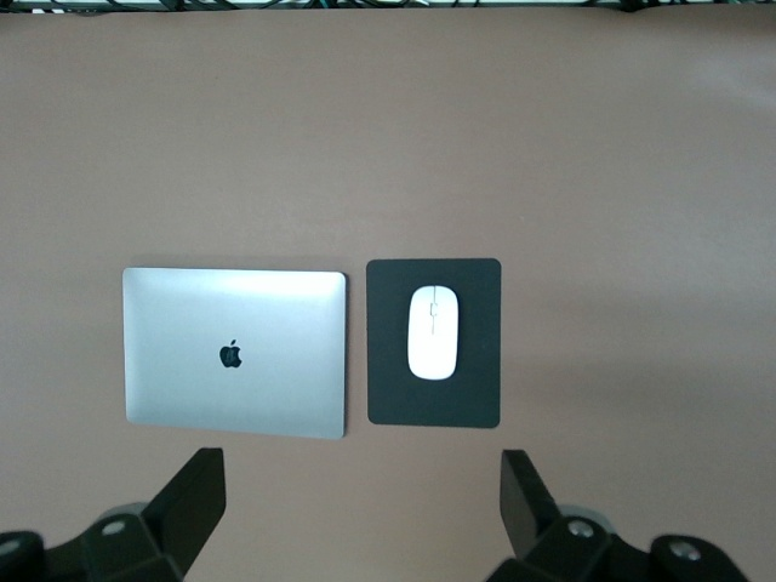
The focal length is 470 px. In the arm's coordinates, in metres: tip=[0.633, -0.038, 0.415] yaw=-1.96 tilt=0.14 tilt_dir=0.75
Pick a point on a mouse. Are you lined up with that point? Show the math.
Mouse: pixel (432, 334)
Where the gripper would land: (428, 336)
Offset right in the image ≈ 0.004 m
Offset up in the image ≈ 0.004 m
Image right, in the arm's axes = (cos(yaw), sin(yaw)) = (cos(-1.96), sin(-1.96)) = (-0.379, -0.925)
Image up, in the arm's axes = (-sin(yaw), cos(yaw)) = (0.925, -0.379)
Move = offset right × image right + offset up × image up = 0.004 × (-0.379, -0.925) + 0.004 × (0.925, -0.379) = (0.002, -0.005) m
New position = tip + move = (0.633, -0.038) + (0.002, -0.005) = (0.635, -0.043) m
Length of the move = √(0.002² + (-0.005)²) = 0.005 m
Lined up (within 0.02 m)? 0.005 < 0.02, so yes
